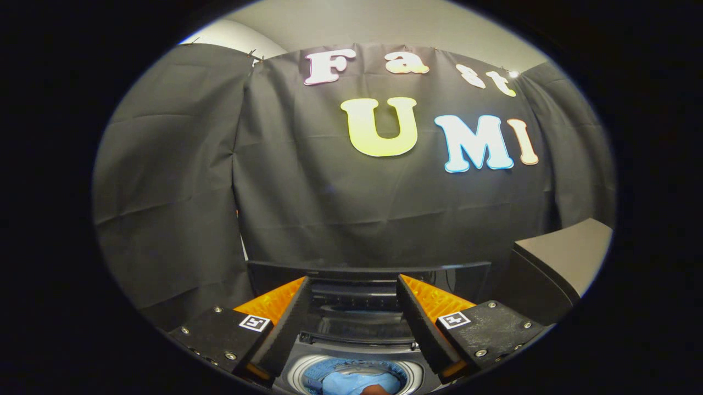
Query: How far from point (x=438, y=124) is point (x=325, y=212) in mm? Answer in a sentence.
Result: It's about 645 mm.
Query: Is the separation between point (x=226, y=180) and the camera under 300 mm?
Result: no
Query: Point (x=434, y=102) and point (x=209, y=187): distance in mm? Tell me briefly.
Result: Best guess: 1014 mm.
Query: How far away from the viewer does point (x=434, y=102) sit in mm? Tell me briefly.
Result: Approximately 640 mm.
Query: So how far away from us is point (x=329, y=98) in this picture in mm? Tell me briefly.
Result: Close to 654 mm.
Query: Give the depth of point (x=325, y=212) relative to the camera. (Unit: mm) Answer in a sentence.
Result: The depth is 685 mm.
